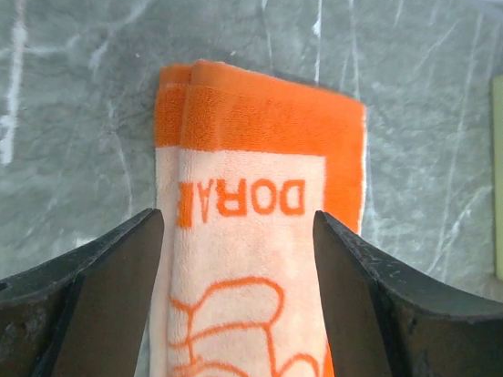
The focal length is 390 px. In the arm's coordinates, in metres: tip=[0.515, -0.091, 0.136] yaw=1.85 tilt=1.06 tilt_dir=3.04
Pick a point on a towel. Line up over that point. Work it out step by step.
Towel: at (272, 137)
Going straight down, the gripper lands at: (136, 206)
Gap right in the picture ~ 0.089 m
Gap up in the picture ~ 0.050 m
Picture right, in the arm's axes = (cos(yaw), sin(yaw)) = (cos(1.85), sin(1.85)) = (-0.276, 0.961)
Picture up, in the arm's axes = (-sin(yaw), cos(yaw)) = (-0.961, -0.276)
Move = gap right * picture right + gap up * picture up = 0.089 * (-0.276, 0.961) + 0.050 * (-0.961, -0.276) = (-0.073, 0.072) m
New position = tip + move = (0.515, -0.091) + (-0.073, 0.072) = (0.442, -0.019) m
Distance to move = sqrt((-0.073)**2 + 0.072**2) = 0.103 m
Lined up to begin with (within 0.02 m)? 0.103 >= 0.02, so no
